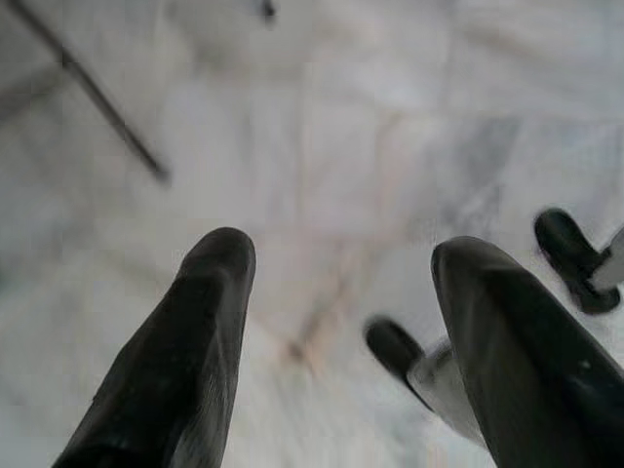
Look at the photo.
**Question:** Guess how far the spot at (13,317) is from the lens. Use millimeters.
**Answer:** 835 millimeters.

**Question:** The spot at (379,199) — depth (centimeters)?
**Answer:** 70.3 centimeters.

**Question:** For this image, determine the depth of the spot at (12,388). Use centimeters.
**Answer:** 81.8 centimeters.

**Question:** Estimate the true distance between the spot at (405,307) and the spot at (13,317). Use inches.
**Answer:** 32.0 inches.

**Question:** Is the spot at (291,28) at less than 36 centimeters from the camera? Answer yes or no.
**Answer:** No.

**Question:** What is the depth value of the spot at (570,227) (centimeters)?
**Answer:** 60.2 centimeters.

